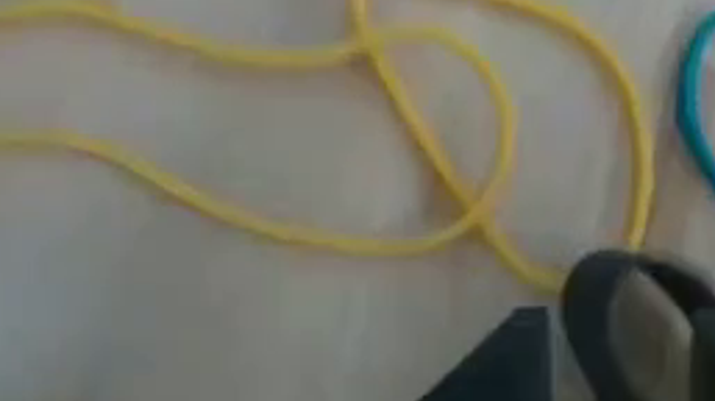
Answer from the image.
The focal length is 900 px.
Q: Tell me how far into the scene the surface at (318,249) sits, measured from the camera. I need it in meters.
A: Roughly 0.135 meters.
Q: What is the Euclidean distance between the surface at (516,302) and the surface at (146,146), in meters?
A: Roughly 0.058 meters.
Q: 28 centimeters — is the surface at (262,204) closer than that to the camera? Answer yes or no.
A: Yes.
